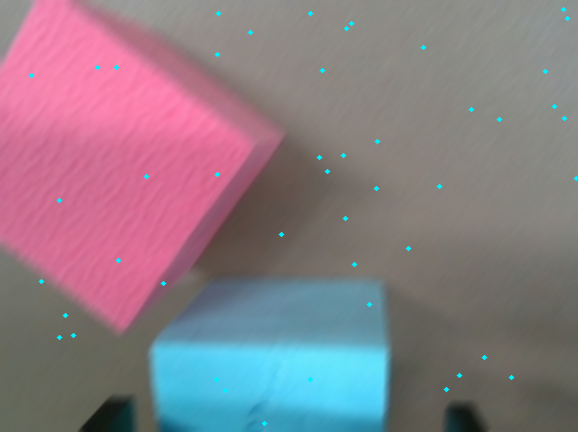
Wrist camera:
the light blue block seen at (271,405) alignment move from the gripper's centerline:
left 3 mm and up 21 mm
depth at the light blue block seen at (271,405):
132 mm
